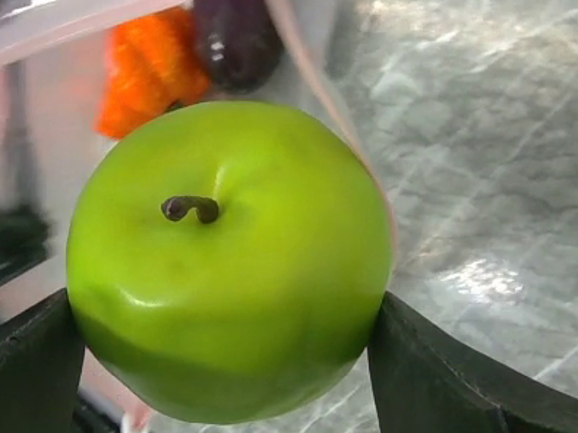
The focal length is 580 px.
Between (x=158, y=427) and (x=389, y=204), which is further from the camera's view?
(x=158, y=427)

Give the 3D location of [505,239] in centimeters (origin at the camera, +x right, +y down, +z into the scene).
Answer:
(9.5, 1.0, 26.0)

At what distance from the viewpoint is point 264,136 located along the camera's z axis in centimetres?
12.5

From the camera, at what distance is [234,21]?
26.3 centimetres

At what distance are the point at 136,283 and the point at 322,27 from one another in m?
0.22

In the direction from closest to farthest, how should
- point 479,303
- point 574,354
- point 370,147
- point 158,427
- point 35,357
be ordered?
point 35,357 < point 574,354 < point 479,303 < point 370,147 < point 158,427

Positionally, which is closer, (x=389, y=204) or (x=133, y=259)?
(x=133, y=259)

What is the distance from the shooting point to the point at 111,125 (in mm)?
289

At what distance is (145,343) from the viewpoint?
0.367 ft

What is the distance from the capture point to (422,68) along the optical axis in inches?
10.72

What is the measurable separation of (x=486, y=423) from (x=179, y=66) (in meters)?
0.24

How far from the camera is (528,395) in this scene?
0.268ft

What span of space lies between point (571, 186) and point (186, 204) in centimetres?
18.8

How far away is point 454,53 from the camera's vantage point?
263 mm

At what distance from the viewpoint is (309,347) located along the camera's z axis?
0.379ft

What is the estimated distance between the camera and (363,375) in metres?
0.31

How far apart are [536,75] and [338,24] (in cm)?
9.9

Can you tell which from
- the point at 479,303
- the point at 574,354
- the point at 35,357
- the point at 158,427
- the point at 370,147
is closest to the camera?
the point at 35,357

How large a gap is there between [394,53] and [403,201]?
7.1 cm

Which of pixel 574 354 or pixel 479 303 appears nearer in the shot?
pixel 574 354

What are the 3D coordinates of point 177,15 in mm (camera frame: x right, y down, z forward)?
(-56, -100, 285)

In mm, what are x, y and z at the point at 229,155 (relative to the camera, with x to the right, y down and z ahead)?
(-13, -13, 123)

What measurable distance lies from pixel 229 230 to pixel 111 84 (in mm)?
195
